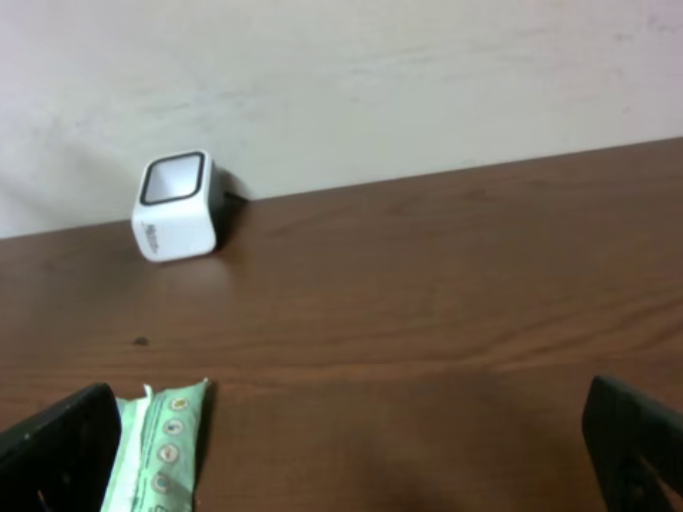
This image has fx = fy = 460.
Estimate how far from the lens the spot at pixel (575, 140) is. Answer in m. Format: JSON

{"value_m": 0.567}

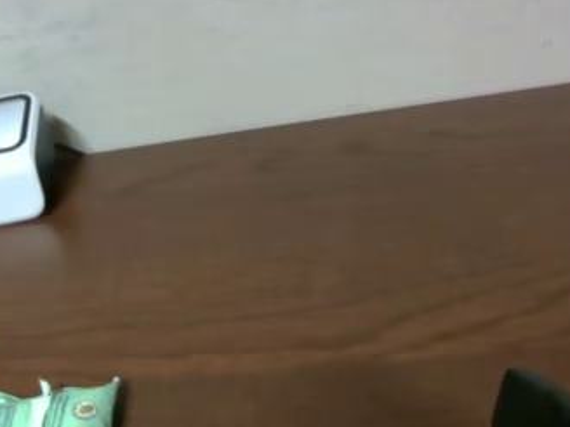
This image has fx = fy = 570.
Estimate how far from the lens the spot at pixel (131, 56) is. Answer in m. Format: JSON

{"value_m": 0.558}

